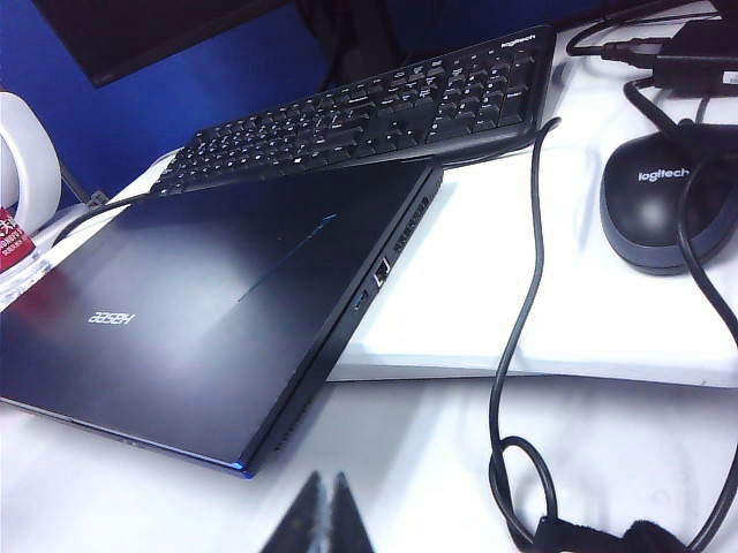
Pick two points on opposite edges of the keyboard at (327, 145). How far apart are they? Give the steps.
Physical size ≈ 38.6 cm
Edges: (168, 194), (548, 79)
Size in the image = √((548 - 168)² + (194 - 79)²) = 397 px
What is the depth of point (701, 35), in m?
0.341
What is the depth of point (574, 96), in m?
0.406
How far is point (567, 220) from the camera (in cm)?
28.7
